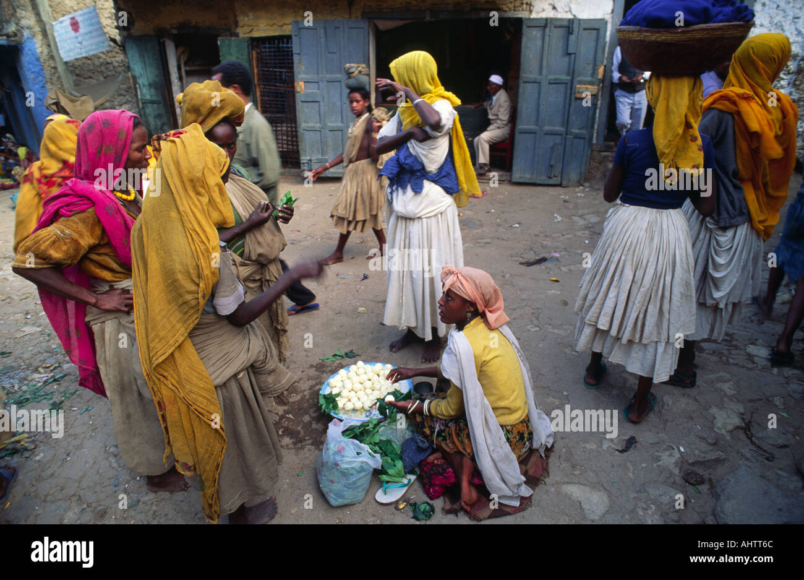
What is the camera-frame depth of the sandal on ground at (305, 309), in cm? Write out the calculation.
Opposite edges: (286, 311), (319, 305)
Real size across the line of sight ≈ 33.0 cm
Apparent size = sqrt((319 - 286)^2 + (311 - 305)^2) = 34 px
Focal length ≈ 480 px
Depth = focal length * real size / apparent size = 480 * 33.0 / 34 = 465.9 cm
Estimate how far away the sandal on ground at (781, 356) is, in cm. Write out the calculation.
Opposite edges: (769, 357), (794, 357)
Real size across the line of sight ≈ 19.6 cm
Apparent size = 794 - 769 = 25 px
Depth = focal length * real size / apparent size = 480 * 19.6 / 25 = 376.3 cm
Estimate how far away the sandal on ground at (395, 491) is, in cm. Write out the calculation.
Opposite edges: (375, 499), (416, 476)
Real size across the line of sight ≈ 26.7 cm
Apparent size = sqrt((416 - 375)^2 + (499 - 476)^2) = 47 px
Depth = focal length * real size / apparent size = 480 * 26.7 / 47 = 272.7 cm
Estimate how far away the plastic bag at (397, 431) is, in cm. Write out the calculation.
Opposite edges: (379, 439), (405, 418)
Real size across the line of sight ≈ 20.4 cm
Apparent size = sqrt((405 - 379)^2 + (439 - 418)^2) = 33 px
Depth = focal length * real size / apparent size = 480 * 20.4 / 33 = 296.7 cm
